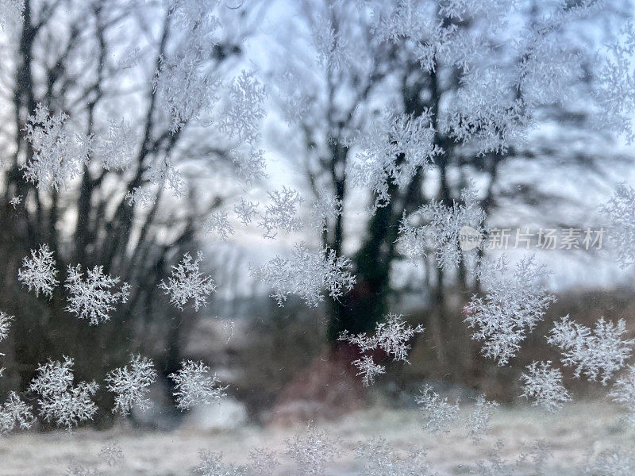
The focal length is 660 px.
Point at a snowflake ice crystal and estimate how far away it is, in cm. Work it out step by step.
Pixel: (94, 293)
Endpoints: (65, 283), (124, 302)
Span in pixels = sqrt((124 - 65)^2 + (302 - 283)^2) = 62 px
Actual span ≈ 1.1 cm
Depth = focal length * actual span / span in pixels = 660 * 1.1 / 62 = 11.7 cm
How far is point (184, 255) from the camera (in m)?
0.119
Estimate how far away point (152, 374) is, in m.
0.119
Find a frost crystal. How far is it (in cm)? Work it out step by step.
Pixel: (507, 306)
Endpoints: (488, 356), (526, 256)
Span in pixels = sqrt((526 - 488)^2 + (356 - 256)^2) = 107 px
Actual span ≈ 1.9 cm
Depth = focal length * actual span / span in pixels = 660 * 1.9 / 107 = 11.7 cm
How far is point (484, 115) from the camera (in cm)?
11.5
